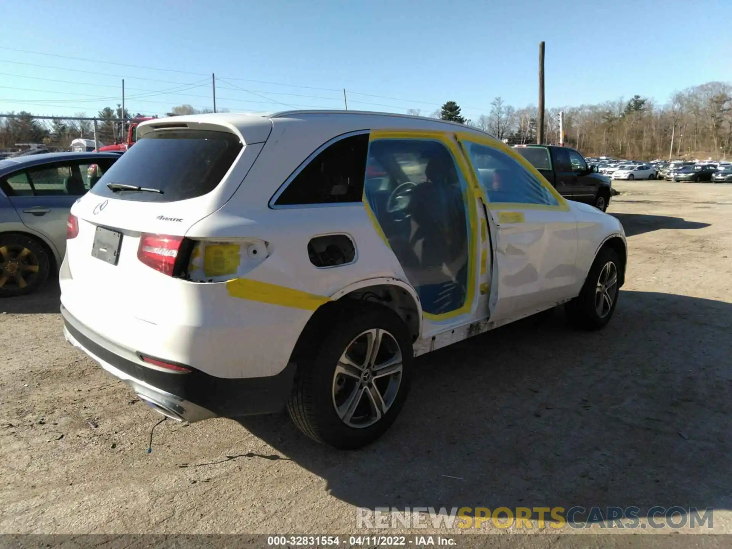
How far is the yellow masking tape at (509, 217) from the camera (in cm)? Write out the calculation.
Opposite edges: (498, 218), (524, 217)
True span ≈ 18.9 cm
Apparent span = √((524 - 498)² + (218 - 217)²) = 26 px
Focal length ≈ 550 px
Distance = focal length × true span / apparent span = 550 × 18.9 / 26 = 399.8 cm
